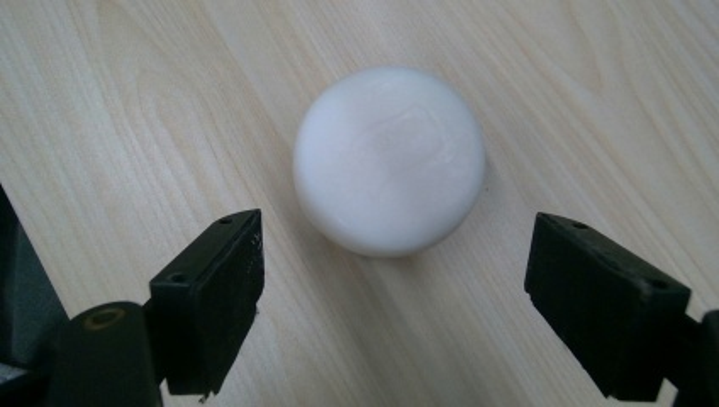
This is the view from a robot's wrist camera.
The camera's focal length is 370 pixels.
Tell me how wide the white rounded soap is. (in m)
0.06 m
